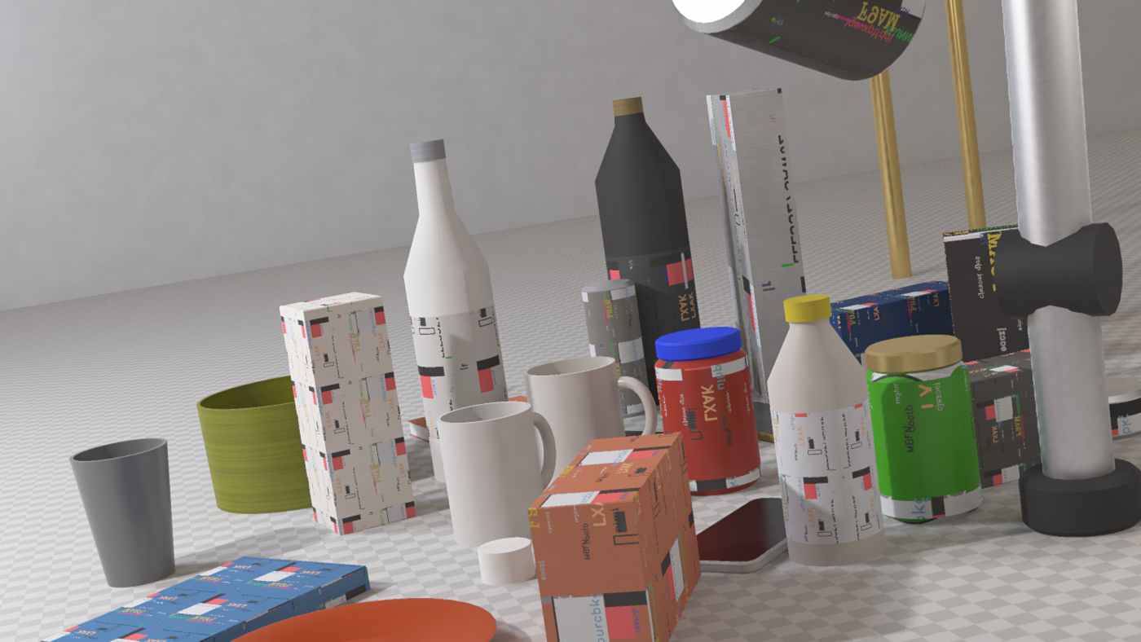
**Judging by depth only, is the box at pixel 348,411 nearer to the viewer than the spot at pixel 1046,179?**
nope

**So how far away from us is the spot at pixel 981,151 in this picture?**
Approximately 15.1 ft.

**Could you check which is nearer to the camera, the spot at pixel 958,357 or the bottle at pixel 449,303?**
Should be the spot at pixel 958,357.

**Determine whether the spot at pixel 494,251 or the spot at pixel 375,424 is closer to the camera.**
Closer: the spot at pixel 375,424

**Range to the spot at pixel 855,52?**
I'd estimate 2.6 ft.

